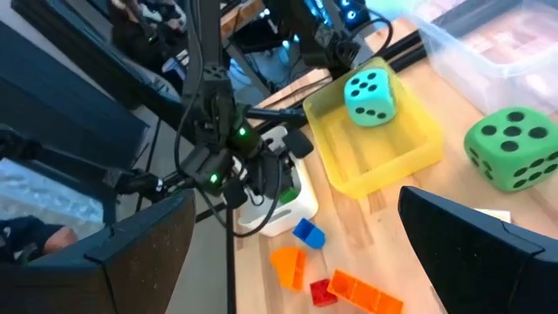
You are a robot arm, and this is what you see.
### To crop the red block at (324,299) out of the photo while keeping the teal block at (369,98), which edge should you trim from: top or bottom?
bottom

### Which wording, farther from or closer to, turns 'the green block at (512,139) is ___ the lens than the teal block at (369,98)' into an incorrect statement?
farther from

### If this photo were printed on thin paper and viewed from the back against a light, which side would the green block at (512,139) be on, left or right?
left

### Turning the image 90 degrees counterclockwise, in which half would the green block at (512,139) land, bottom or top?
top

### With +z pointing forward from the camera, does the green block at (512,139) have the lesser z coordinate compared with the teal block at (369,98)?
yes

